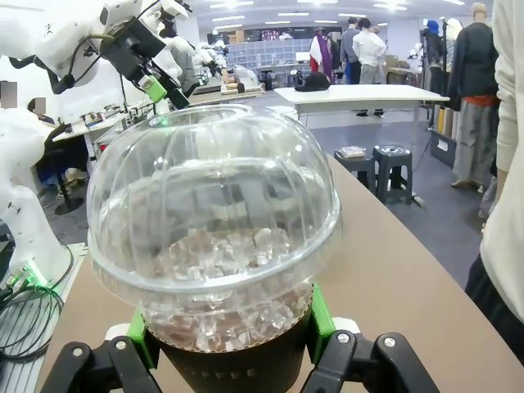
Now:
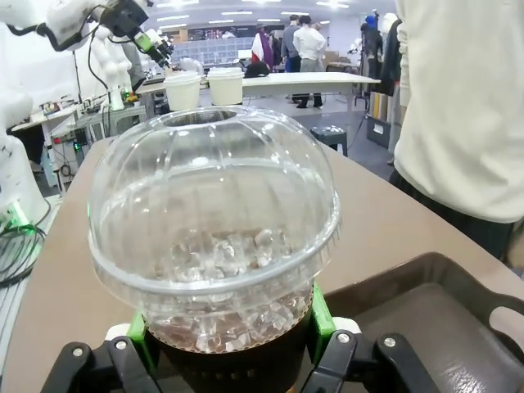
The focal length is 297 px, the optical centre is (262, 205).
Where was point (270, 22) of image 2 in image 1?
[327, 24]
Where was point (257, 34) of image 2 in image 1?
[315, 37]
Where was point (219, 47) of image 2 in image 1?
[276, 48]
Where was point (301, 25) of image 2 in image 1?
[360, 29]
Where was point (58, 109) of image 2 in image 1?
[101, 119]
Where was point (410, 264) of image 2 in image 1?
out of view
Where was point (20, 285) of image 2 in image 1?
[36, 363]
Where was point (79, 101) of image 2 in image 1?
[124, 110]
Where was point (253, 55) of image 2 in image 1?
[311, 58]
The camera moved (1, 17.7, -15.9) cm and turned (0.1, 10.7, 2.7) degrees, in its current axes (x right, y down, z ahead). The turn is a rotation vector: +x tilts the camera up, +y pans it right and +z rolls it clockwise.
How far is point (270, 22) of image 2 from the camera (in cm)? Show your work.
Same point in image 1: (327, 24)
Lens distortion: too large to triangulate
Depth by eye ≈ 517.7 cm
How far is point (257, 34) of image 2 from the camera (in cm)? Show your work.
Same point in image 1: (315, 37)
Lens distortion: too large to triangulate
Depth by eye ≈ 528.4 cm
